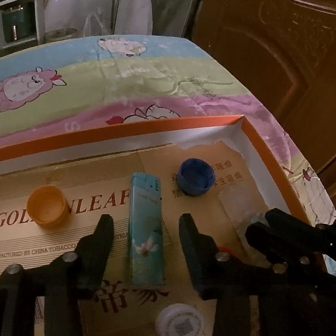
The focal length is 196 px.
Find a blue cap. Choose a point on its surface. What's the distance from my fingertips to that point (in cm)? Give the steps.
Where the fingertips would meet: pixel (147, 219), depth ≈ 13.1 cm
Blue cap: pixel (196, 177), depth ≈ 15.5 cm
Ahead = object depth - fingertip depth = 15.5 - 13.1 = 2.4 cm
Right of the fingertips ≈ 3.9 cm
Down from the fingertips ≈ -2.8 cm
Straight-line distance = sqrt(ahead^2 + right^2 + down^2) = sqrt(2.4^2 + 3.9^2 + (-2.8)^2) = 5.4 cm
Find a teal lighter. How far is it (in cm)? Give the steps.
Location: (147, 233)
Opposite edges: (128, 229), (162, 229)
Span in pixels = 162 - 128 = 34 px
Real span ≈ 2.2 cm
Depth = focal length * real span / span in pixels = 196 * 2.2 / 34 = 12.7 cm
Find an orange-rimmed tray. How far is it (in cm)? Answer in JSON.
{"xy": [92, 136], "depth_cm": 14.5}
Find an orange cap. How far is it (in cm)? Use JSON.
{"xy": [48, 205], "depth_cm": 12.4}
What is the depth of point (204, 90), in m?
0.260
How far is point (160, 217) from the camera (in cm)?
12.9
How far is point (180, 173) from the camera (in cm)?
15.0
